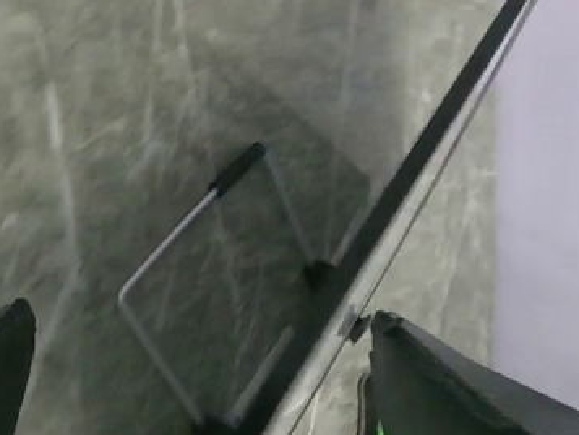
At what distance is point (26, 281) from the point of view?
0.945ft

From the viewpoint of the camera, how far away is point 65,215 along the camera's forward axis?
306mm

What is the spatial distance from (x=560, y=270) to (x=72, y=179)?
0.703m

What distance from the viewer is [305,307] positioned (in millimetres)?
480

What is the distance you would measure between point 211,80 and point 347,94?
0.163 meters

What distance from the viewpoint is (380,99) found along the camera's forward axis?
569 mm

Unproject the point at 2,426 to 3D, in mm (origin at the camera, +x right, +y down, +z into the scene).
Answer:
(-59, 43, 124)

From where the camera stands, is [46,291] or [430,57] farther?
[430,57]

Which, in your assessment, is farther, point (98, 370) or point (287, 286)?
point (287, 286)

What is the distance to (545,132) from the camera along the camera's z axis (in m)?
0.840

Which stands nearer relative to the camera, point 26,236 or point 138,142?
point 26,236

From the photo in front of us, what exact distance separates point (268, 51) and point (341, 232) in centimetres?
16.0

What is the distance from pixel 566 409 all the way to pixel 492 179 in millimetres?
752

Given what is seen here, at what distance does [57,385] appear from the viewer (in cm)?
30.3

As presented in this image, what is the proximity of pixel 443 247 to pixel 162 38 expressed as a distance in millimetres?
430

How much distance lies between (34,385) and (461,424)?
25.1cm

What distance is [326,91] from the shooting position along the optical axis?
0.499 m

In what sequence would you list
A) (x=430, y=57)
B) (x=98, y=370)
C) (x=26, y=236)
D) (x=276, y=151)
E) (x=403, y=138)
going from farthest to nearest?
(x=430, y=57) > (x=403, y=138) > (x=276, y=151) > (x=98, y=370) > (x=26, y=236)

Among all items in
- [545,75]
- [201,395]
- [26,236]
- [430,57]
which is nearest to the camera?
[26,236]

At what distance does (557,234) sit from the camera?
84.0 cm

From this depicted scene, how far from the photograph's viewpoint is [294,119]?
46.3 cm

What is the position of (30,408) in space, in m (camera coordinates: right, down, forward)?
(-0.124, 0.092, 0.290)

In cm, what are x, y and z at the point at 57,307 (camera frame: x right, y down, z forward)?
(-11.5, 4.4, 30.2)
